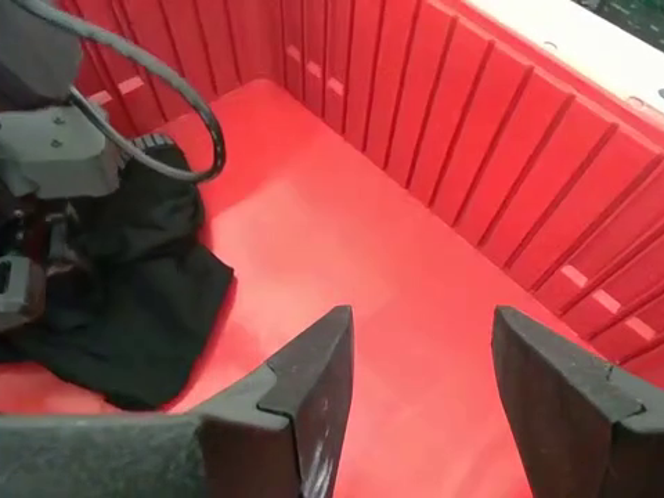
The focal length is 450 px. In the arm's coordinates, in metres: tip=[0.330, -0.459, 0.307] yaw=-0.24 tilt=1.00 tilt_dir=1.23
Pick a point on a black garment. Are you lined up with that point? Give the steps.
Black garment: at (129, 299)
Spot straight below the gripper: (339, 492)
Gap right in the image ≈ -0.171 m
Gap up in the image ≈ 0.123 m
Image right, in the arm's axes = (cos(yaw), sin(yaw)) = (cos(-0.24), sin(-0.24)) = (0.971, -0.238)
Image up, in the arm's axes = (-sin(yaw), cos(yaw)) = (0.238, 0.971)
Move = gap right × image right + gap up × image up = -0.171 × (0.971, -0.238) + 0.123 × (0.238, 0.971) = (-0.137, 0.160) m
Goal = tip + move = (0.330, -0.459) + (-0.137, 0.160) = (0.193, -0.299) m
Distance to move = √((-0.137)² + 0.160²) = 0.211 m
Lined up (within 0.02 m)? 0.211 ≥ 0.02, so no
